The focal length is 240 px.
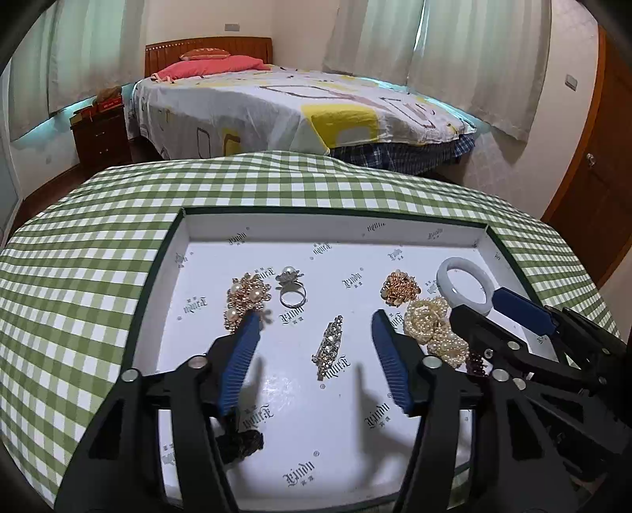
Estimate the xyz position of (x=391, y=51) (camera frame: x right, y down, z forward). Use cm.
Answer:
(52.0, -141.4, 119.4)

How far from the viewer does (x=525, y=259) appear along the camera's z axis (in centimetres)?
26.9

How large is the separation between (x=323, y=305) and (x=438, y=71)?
1717 mm

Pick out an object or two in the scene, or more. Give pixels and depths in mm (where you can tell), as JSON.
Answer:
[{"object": "rhinestone brooch", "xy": [329, 346], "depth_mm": 154}, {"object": "shallow green-edged box", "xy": [174, 253], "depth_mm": 171}, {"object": "pearl-topped ring", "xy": [291, 290]}, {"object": "green checked tablecloth", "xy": [79, 245]}]

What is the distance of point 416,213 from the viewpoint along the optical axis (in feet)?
0.95

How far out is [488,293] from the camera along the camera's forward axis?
0.20 meters

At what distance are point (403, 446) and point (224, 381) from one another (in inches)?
4.70

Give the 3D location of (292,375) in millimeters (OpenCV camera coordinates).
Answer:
(-15, 74, 137)

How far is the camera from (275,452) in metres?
0.10

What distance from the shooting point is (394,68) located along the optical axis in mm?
1264

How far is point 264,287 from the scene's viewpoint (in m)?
0.18

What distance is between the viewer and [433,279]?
0.21 meters

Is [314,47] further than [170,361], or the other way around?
[314,47]

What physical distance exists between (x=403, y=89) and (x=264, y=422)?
191.6 cm

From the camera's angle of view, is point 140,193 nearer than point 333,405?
No

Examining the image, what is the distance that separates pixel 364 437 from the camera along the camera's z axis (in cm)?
11.2

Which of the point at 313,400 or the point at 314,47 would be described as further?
the point at 314,47

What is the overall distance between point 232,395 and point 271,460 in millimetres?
71
